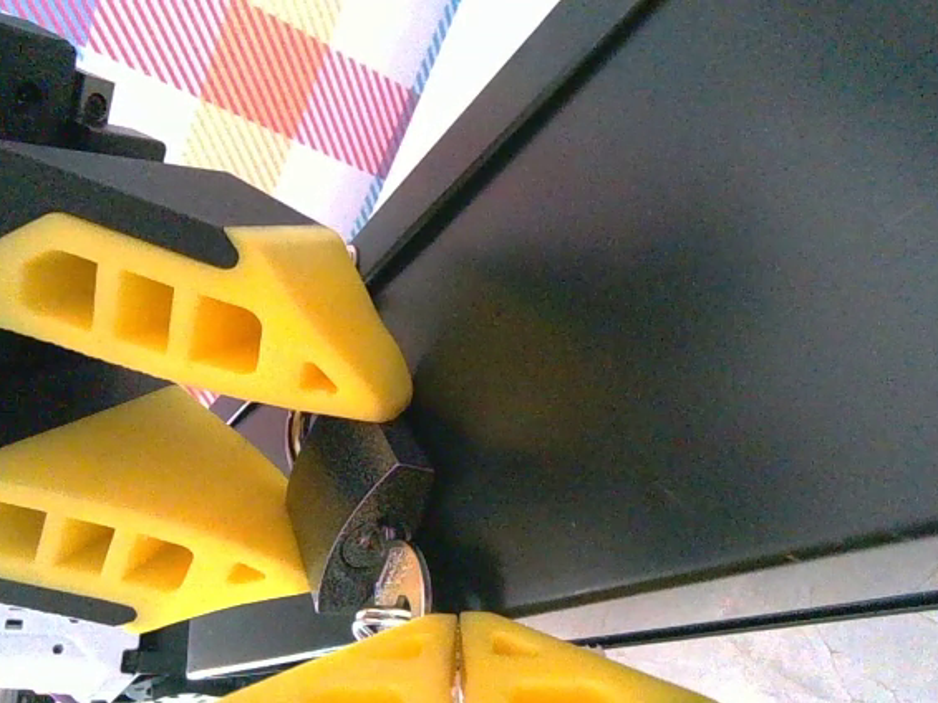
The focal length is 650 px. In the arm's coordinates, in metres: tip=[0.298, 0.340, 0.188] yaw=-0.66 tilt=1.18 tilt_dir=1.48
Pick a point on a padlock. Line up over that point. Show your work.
Padlock: pixel (350, 488)
Going straight down, the gripper lands at: (932, 667)
Error right in the image ~ -0.011 m
Error up in the image ~ 0.023 m
Image right, in the arm's axes = (cos(yaw), sin(yaw)) = (cos(-0.66), sin(-0.66)) = (0.790, -0.613)
Image up, in the arm's axes = (-sin(yaw), cos(yaw)) = (0.613, 0.790)
Move = error right * image right + error up * image up = -0.011 * (0.790, -0.613) + 0.023 * (0.613, 0.790) = (0.005, 0.025) m
Target = tip + move = (0.298, 0.340) + (0.005, 0.025) = (0.303, 0.365) m
Length of the move = sqrt(0.005**2 + 0.025**2) = 0.025 m
Lined up before the move (within 0.02 m)? 0.025 >= 0.02, so no
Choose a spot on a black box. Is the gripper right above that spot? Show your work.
Black box: pixel (701, 282)
Going straight down, the gripper lands at: (932, 667)
Error right in the image ~ 0.050 m (measured in the arm's xy plane; from this camera angle, the point appears left of the landing spot)
Error up in the image ~ 0.032 m
Image right, in the arm's axes = (cos(yaw), sin(yaw)) = (cos(-0.66), sin(-0.66)) = (0.790, -0.613)
Image up, in the arm's axes = (-sin(yaw), cos(yaw)) = (0.613, 0.790)
Move = error right * image right + error up * image up = 0.050 * (0.790, -0.613) + 0.032 * (0.613, 0.790) = (0.059, -0.005) m
Target = tip + move = (0.298, 0.340) + (0.059, -0.005) = (0.357, 0.335) m
Length of the move = sqrt(0.059**2 + (-0.005)**2) = 0.059 m
Lined up (within 0.02 m)? 0.059 >= 0.02, so no
